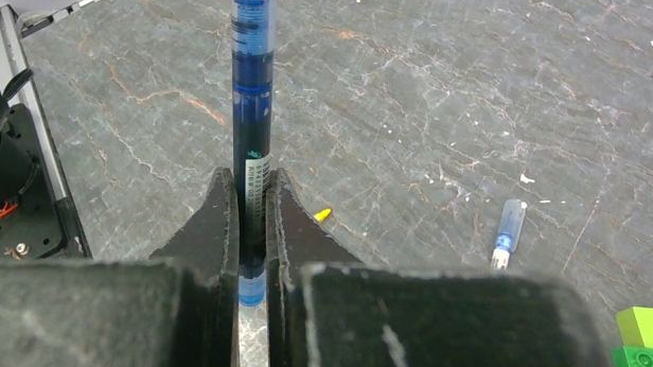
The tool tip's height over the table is 24 cm.
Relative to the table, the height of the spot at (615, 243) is 0 cm.
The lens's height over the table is 37 cm.
